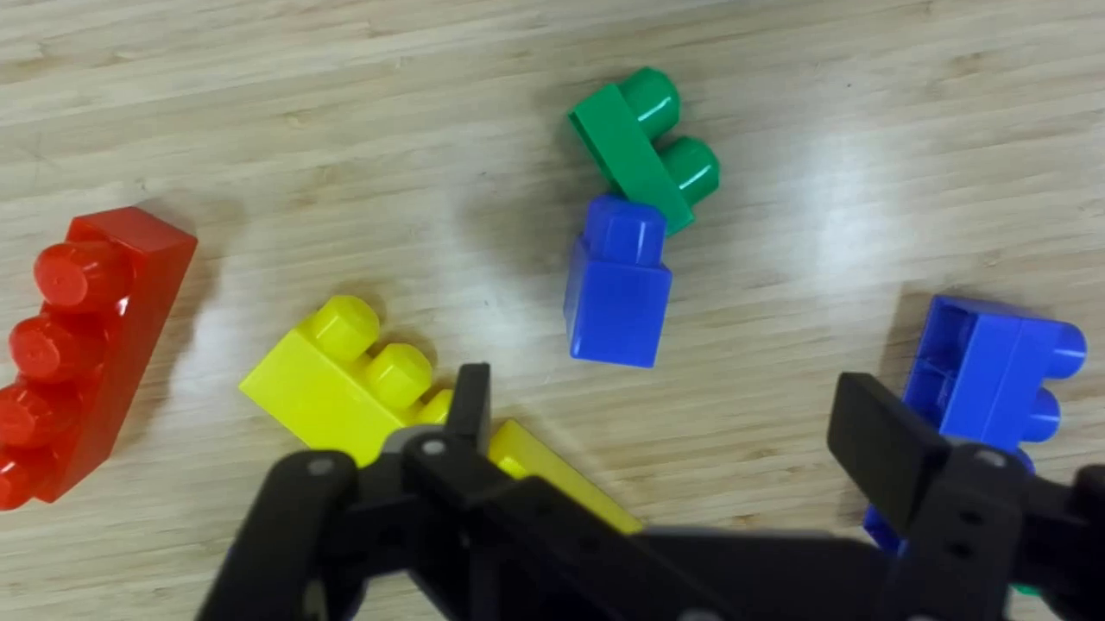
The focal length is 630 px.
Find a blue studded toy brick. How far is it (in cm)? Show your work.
Pixel: (619, 277)
Edges: (606, 362), (632, 203)
Span in the image = √((632 − 606)² + (362 − 203)²) = 161 px
Real span ≈ 5.9 cm
Depth = focal length × real span ÷ span in the image = 630 × 5.9 ÷ 161 = 23.1 cm
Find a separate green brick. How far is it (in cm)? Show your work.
Pixel: (627, 115)
Edges: (610, 84), (693, 219)
Span in the image = √((693 − 610)² + (219 − 84)²) = 158 px
Real span ≈ 5.9 cm
Depth = focal length × real span ÷ span in the image = 630 × 5.9 ÷ 158 = 23.5 cm
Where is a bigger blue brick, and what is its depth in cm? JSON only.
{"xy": [991, 350], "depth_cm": 26.1}
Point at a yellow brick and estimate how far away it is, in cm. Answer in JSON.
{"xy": [339, 395], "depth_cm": 27.1}
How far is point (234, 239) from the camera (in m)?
0.278
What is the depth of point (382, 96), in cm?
26.1
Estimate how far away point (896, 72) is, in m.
0.263
